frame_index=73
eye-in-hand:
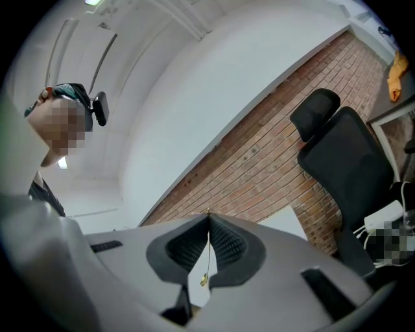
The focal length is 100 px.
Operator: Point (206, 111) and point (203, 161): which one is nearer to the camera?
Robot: Point (206, 111) is closer.
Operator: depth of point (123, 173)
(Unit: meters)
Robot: Close to 2.108 metres.
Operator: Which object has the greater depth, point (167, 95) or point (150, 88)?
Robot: Point (150, 88) is farther.
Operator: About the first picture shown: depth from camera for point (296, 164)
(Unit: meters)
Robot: 0.531 metres, roughly.
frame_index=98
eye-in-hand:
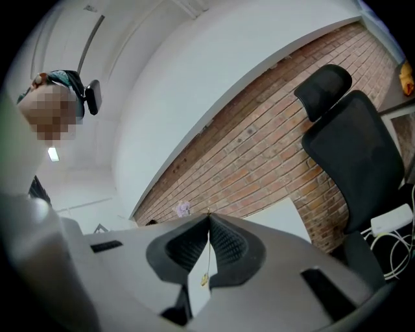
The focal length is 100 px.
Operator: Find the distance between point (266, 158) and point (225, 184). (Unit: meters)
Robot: Roughly 0.328 metres.
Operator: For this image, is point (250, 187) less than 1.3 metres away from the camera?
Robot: Yes.
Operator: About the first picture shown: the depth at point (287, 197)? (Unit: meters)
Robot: Maybe 0.555 metres.
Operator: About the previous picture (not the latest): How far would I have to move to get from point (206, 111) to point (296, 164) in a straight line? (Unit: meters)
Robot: Around 0.780 metres.
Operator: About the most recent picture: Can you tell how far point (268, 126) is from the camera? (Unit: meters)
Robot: Maybe 0.515 metres.
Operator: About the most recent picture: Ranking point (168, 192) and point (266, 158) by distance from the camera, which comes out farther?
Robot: Point (168, 192) is farther.
